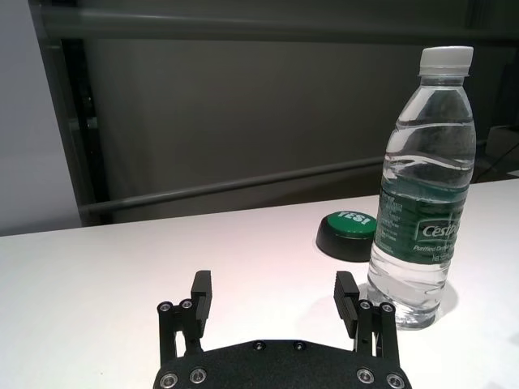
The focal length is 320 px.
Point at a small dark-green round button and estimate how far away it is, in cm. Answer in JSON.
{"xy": [346, 231], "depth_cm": 38.3}
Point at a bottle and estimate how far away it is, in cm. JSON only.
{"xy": [431, 146], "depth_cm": 22.4}
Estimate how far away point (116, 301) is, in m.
0.33
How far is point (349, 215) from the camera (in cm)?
40.7
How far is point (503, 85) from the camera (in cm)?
114.5
